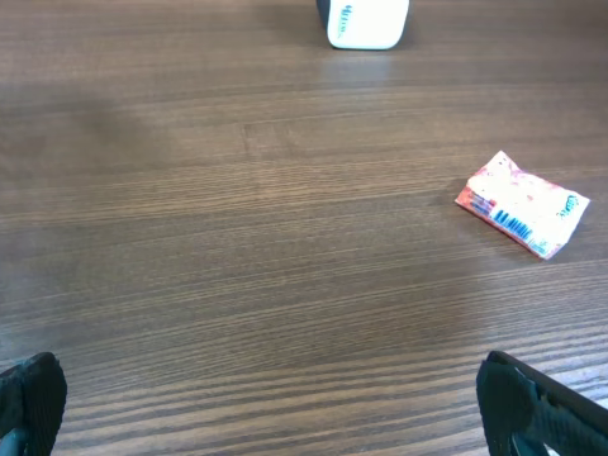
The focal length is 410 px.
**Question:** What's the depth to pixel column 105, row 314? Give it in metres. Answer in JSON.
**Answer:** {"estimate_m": 0.233}

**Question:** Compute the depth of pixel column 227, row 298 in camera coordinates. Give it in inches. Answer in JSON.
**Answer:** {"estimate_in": 9.9}

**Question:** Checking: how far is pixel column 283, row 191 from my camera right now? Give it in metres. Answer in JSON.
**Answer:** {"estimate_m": 0.317}

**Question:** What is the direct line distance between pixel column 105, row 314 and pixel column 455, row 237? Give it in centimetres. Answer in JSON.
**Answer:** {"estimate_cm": 24.2}

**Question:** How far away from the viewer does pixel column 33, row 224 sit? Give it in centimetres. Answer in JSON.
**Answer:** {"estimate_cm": 26.7}

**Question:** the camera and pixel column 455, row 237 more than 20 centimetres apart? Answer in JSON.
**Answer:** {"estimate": true}

